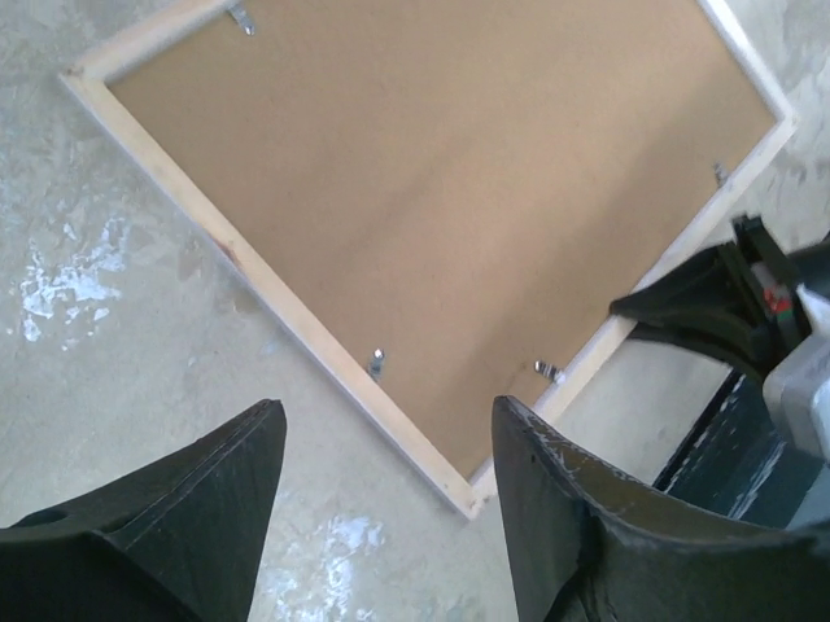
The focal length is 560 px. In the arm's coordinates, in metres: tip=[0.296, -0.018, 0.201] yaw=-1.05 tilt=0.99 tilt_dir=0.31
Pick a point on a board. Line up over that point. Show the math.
Board: at (438, 161)
Spot straight below the gripper: (303, 398)
Gap right in the picture: about 0.083 m
Gap up in the picture: about 0.155 m
Picture right, in the arm's axes = (cos(yaw), sin(yaw)) = (cos(-1.05), sin(-1.05)) = (0.498, -0.867)
Picture up, in the arm's axes = (-sin(yaw), cos(yaw)) = (0.867, 0.498)
Move = gap right * picture right + gap up * picture up = 0.083 * (0.498, -0.867) + 0.155 * (0.867, 0.498) = (0.176, 0.005) m
Goal = tip + move = (0.296, -0.018) + (0.176, 0.005) = (0.472, -0.013) m
Length of the move = sqrt(0.176^2 + 0.005^2) = 0.176 m
Already lined up (within 0.02 m)? 0.176 >= 0.02, so no
